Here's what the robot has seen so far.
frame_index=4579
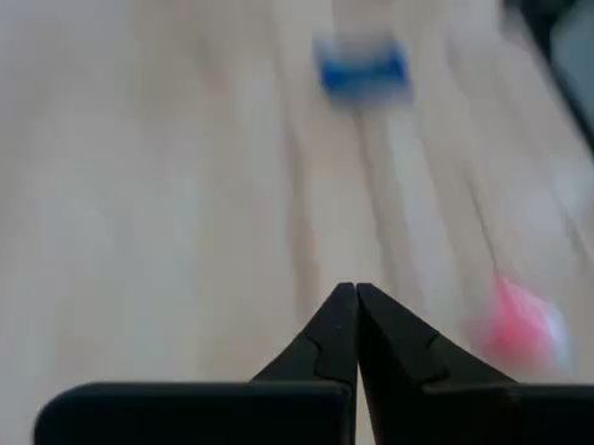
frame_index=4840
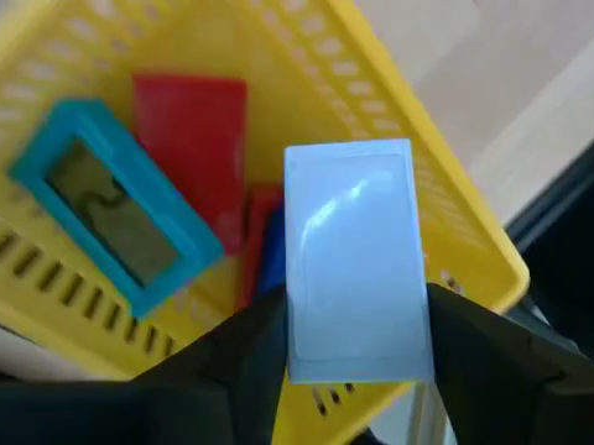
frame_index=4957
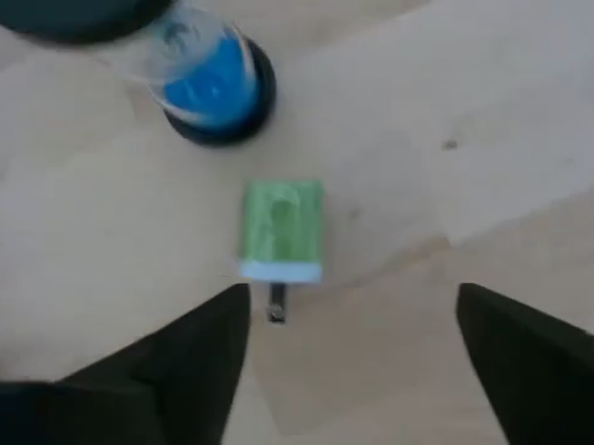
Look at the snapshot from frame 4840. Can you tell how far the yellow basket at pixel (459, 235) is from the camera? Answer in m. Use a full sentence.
Judging by eye, the yellow basket at pixel (459, 235) is 0.140 m from the camera.
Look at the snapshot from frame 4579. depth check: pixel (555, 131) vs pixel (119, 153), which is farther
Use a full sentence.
When pixel (555, 131) and pixel (119, 153) are compared by camera distance, the farther is pixel (555, 131).
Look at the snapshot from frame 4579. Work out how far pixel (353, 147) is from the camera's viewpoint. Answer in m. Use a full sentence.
Pixel (353, 147) sits 0.251 m from the camera.
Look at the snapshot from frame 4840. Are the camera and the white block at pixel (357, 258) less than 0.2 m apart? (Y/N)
Y
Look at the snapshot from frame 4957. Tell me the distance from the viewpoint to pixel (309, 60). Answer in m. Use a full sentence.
The camera is separated from pixel (309, 60) by 0.155 m.
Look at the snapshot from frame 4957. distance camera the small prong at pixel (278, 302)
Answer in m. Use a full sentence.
Judging by eye, the small prong at pixel (278, 302) is 0.154 m from the camera.
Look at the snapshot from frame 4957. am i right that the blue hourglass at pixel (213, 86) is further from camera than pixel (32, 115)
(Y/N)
N
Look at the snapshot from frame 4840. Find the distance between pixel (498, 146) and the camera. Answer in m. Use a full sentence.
The distance between the camera and pixel (498, 146) comes out to 0.180 m.
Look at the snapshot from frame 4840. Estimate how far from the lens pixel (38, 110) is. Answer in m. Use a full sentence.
The range from the camera to pixel (38, 110) is 0.117 m.
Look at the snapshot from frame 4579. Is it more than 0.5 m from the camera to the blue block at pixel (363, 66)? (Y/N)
N
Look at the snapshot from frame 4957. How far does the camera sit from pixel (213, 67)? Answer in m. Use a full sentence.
The depth at pixel (213, 67) is 0.134 m.
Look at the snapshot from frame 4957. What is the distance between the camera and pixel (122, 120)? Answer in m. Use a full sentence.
From where the picture was taken, pixel (122, 120) is about 0.161 m away.
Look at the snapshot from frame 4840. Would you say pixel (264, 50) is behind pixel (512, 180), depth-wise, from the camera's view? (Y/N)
N
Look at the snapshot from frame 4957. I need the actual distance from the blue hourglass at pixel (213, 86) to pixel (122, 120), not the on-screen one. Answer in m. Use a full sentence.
distance from the blue hourglass at pixel (213, 86) to pixel (122, 120) is roughly 0.048 m
